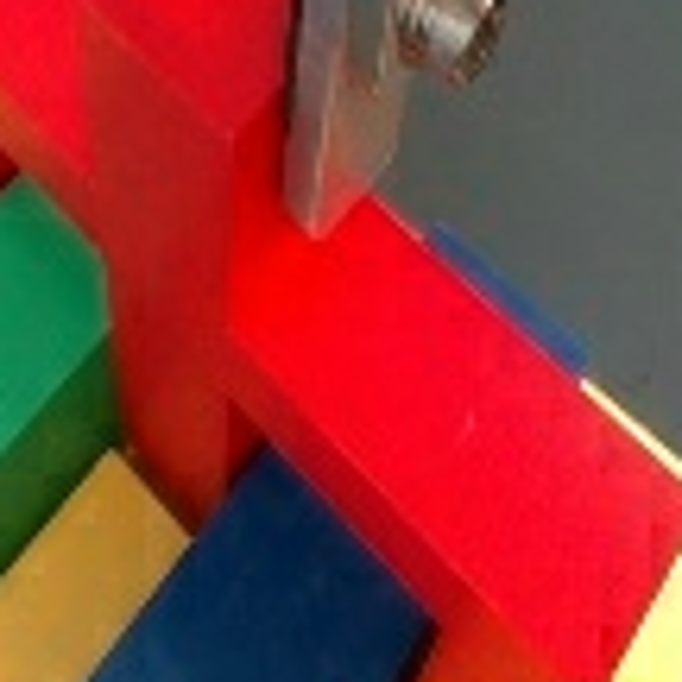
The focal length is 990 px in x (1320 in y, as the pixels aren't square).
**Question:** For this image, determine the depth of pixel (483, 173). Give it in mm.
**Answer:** 325 mm

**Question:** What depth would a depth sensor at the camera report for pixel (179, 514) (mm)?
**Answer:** 209 mm

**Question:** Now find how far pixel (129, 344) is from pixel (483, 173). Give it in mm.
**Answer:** 171 mm

